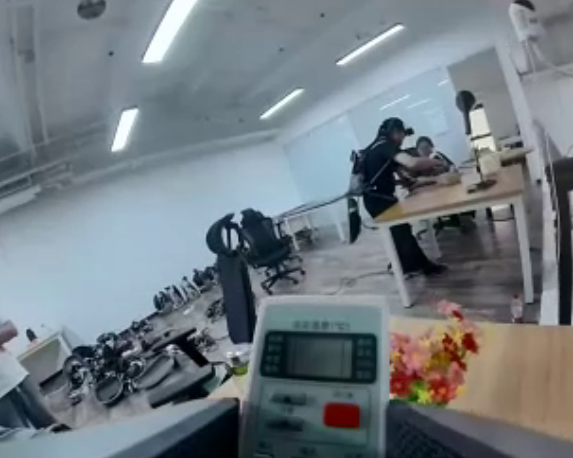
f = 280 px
Okay, pixel (x=186, y=103) versus pixel (x=553, y=368): which one's closer to the camera? Answer in JSON.
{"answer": "pixel (x=553, y=368)"}

how far pixel (x=103, y=364) from pixel (x=553, y=368)
[m] Answer in JSON.
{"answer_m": 4.5}

How much distance separates the camera from pixel (x=103, y=364)? [m] Answer in JSON.
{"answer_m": 3.3}

Compared to pixel (x=494, y=229), how much farther from the lens is pixel (x=150, y=125)? [m] Answer in JSON.
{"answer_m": 2.5}

